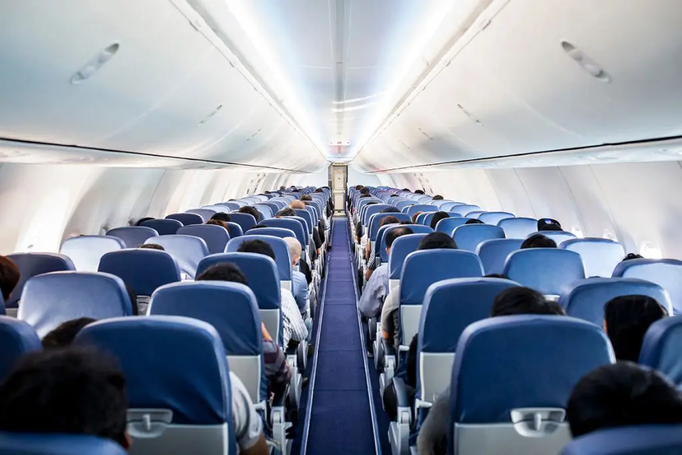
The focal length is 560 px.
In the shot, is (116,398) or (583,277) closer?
(116,398)

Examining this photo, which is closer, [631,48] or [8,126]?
[631,48]

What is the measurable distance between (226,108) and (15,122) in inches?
131

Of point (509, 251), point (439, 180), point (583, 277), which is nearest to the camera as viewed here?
point (583, 277)

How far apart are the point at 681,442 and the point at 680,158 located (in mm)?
3878

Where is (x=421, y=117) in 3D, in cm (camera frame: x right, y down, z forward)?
(124, -170, 869)

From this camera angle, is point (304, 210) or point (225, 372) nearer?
point (225, 372)

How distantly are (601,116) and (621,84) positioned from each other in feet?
2.43

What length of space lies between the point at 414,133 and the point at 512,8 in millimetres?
7353

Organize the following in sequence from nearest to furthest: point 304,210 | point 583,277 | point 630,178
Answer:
point 583,277 < point 630,178 < point 304,210

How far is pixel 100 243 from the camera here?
5707 mm

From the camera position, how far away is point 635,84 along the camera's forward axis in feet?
10.4

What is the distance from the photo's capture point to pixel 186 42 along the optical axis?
12.9 feet

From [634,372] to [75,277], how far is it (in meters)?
2.98

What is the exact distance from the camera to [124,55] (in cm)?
340

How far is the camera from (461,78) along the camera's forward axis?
547cm

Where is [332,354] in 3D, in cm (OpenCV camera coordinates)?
(-11, 157, 694)

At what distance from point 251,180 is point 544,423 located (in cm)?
2159

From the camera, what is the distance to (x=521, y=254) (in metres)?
4.23

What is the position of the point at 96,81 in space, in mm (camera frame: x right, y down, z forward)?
(-1536, -918, 3527)

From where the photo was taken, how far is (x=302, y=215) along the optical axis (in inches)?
392

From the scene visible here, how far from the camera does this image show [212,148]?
8.62m

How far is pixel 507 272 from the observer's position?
4293mm
